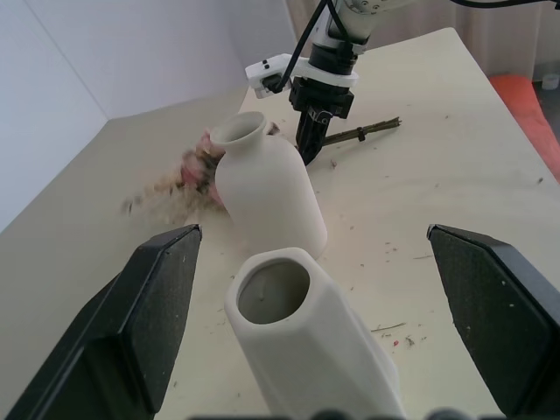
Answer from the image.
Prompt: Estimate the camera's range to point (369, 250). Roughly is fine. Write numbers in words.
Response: Thirty-two centimetres

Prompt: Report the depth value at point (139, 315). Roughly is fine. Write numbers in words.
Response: Six centimetres

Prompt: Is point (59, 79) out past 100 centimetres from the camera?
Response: No

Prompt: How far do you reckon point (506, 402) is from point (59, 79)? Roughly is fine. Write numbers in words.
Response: Ninety-three centimetres

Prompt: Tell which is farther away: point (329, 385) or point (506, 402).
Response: Point (329, 385)

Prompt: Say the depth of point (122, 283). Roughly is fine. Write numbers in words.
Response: Seven centimetres

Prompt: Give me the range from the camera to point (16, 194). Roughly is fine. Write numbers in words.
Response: Sixty-three centimetres

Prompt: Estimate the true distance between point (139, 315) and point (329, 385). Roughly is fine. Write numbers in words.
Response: Eleven centimetres

